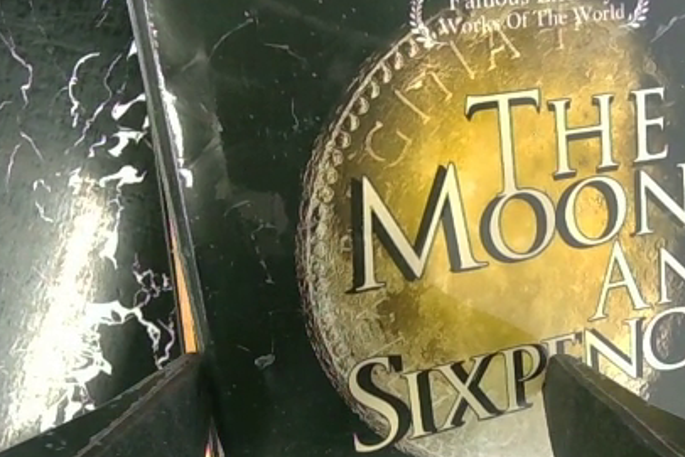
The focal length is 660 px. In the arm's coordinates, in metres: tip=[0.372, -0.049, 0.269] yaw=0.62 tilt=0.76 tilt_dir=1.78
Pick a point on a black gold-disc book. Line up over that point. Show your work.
Black gold-disc book: at (478, 113)
Where the gripper would land: (378, 366)
Gap right in the image ≈ 0.017 m
Gap up in the image ≈ 0.055 m
Image right, in the arm's axes = (cos(yaw), sin(yaw)) = (cos(0.62), sin(0.62)) = (0.814, 0.581)
Image up, in the arm's axes = (-sin(yaw), cos(yaw)) = (-0.581, 0.814)
Move = gap right × image right + gap up × image up = 0.017 × (0.814, 0.581) + 0.055 × (-0.581, 0.814) = (-0.018, 0.055) m
New position = tip + move = (0.372, -0.049) + (-0.018, 0.055) = (0.354, 0.006) m
Length of the move = √((-0.018)² + 0.055²) = 0.058 m
Lined up already (within 0.02 m)? 0.058 ≥ 0.02, so no
